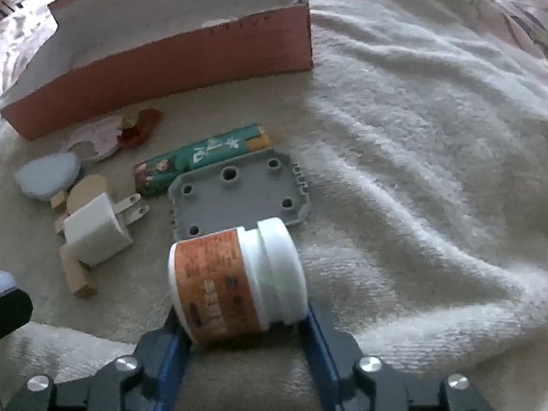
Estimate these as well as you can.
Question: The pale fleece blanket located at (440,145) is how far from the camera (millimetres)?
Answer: 143 millimetres

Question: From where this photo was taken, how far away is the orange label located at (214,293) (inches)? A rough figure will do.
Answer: 4 inches

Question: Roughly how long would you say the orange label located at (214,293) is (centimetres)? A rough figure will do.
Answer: 4 centimetres

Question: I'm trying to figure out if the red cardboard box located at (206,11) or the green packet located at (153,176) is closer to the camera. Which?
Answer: the green packet

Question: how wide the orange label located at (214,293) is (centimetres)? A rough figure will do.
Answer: 2 centimetres

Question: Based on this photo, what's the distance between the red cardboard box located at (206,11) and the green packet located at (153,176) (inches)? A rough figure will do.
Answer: 10 inches

